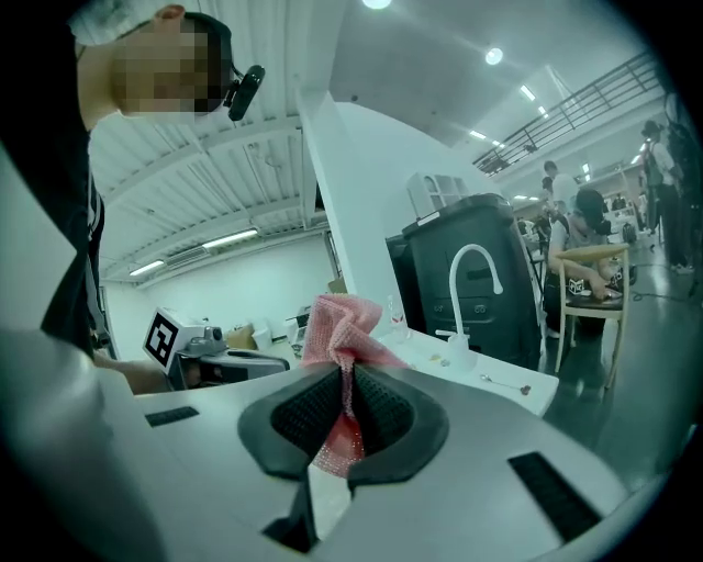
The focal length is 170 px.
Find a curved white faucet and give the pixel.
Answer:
[456,294]

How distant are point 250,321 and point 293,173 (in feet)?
10.18

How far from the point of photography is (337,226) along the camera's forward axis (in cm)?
88.0

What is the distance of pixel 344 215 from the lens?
0.88 metres

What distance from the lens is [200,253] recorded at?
2.81 metres

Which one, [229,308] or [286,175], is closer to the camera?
[286,175]

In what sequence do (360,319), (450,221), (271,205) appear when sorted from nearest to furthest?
(360,319)
(450,221)
(271,205)

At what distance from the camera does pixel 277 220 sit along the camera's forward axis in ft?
9.83

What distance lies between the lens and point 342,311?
4.39 inches

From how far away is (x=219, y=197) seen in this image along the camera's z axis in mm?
1930

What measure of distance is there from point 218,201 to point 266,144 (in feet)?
4.11

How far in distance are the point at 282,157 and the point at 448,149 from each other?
3.29 meters

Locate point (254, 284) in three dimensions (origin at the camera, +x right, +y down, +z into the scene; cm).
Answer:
(-215.5, 19.6, 340.3)

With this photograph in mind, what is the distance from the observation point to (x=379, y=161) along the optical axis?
86.29 inches

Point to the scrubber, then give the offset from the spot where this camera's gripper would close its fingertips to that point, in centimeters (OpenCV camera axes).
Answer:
(343, 327), offset (0.2, -2.0, -0.2)

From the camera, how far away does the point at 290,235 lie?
3590 mm

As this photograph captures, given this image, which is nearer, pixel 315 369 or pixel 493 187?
pixel 315 369

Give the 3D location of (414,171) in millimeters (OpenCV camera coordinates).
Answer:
(1020, -1664, 2288)

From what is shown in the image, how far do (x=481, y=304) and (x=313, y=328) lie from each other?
85.0 cm
